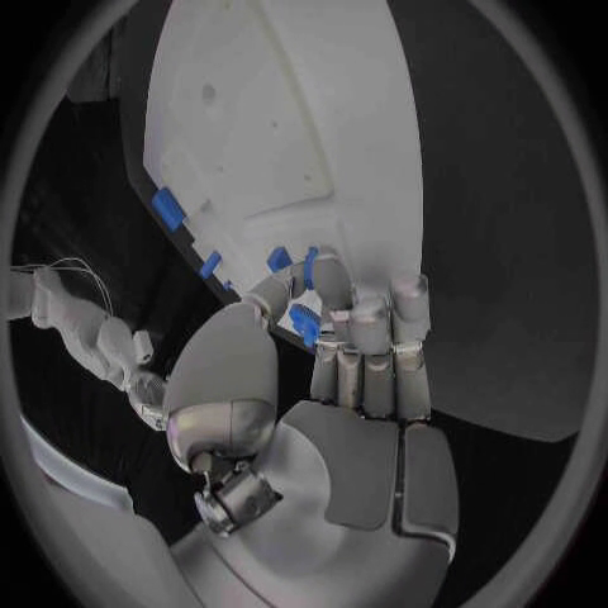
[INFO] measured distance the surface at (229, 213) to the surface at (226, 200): 0.5 inches
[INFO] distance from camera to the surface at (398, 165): 2.6 inches
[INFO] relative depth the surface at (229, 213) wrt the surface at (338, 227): 2.4 inches
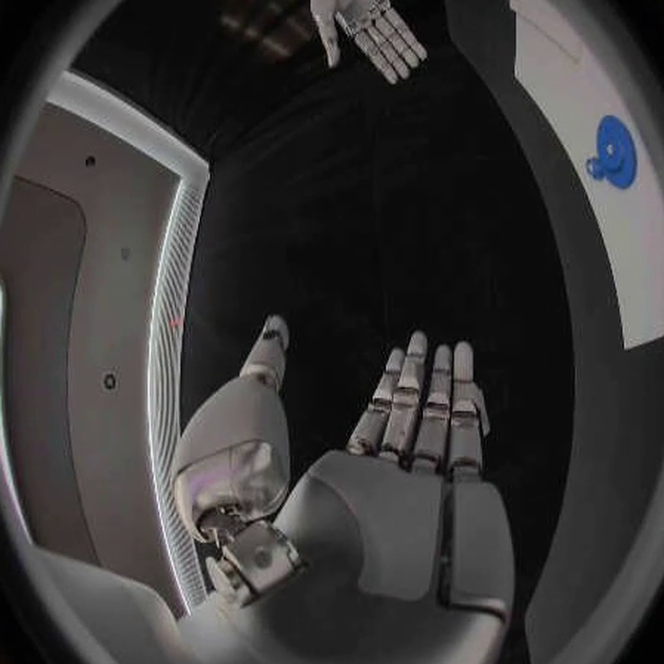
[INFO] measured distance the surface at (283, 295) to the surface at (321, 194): 14.9 inches
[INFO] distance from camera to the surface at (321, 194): 30.7 inches
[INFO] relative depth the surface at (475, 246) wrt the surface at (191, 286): -28.7 inches
